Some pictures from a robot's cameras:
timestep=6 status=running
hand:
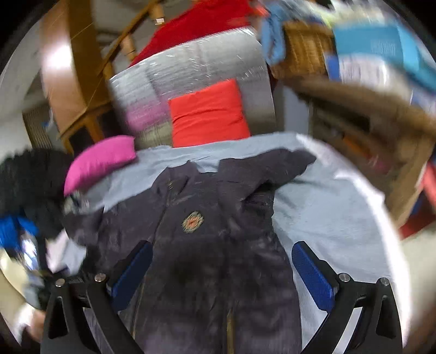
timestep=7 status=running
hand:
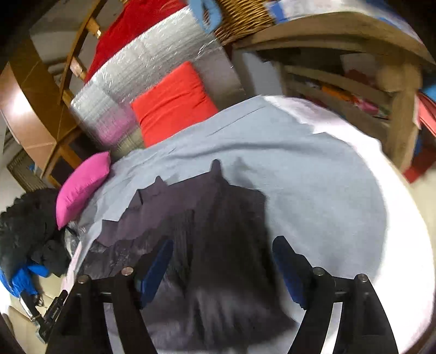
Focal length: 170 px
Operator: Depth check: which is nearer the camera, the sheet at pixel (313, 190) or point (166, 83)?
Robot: the sheet at pixel (313, 190)
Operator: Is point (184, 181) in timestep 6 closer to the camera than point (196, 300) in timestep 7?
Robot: no
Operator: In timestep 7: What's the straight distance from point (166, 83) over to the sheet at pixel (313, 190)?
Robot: 32.9 inches
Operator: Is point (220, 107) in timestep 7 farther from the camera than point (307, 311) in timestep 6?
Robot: yes
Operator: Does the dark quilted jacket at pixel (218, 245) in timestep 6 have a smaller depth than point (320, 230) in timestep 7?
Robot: no
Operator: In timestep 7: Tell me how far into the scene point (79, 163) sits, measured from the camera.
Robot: 30.1 inches
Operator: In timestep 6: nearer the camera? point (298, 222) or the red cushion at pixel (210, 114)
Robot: point (298, 222)
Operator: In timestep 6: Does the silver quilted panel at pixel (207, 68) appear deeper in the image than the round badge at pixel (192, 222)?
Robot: yes
